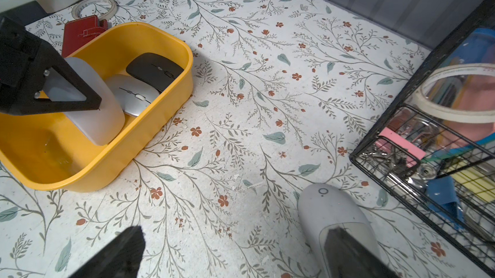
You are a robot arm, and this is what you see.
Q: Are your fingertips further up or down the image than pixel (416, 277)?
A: up
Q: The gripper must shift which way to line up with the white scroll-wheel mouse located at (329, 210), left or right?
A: right
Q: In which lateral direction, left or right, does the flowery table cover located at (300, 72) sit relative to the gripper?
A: right
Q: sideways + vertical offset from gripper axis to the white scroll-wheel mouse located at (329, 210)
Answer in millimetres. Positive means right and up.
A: [100, -83]
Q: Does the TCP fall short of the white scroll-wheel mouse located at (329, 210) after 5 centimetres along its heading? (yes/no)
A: yes
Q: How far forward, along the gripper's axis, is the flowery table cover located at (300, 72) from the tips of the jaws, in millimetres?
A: 297
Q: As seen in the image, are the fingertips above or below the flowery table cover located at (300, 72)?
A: below
